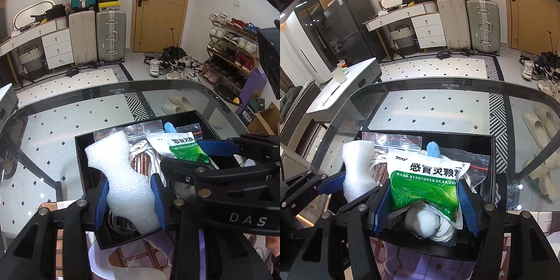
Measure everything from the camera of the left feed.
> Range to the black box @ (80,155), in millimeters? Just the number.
128
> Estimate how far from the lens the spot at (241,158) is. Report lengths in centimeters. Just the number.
23.3
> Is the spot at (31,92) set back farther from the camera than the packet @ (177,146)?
yep
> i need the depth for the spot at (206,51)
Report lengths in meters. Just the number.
1.463
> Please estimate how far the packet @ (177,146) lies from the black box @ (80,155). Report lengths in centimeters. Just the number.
10.0
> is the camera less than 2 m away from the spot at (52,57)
yep
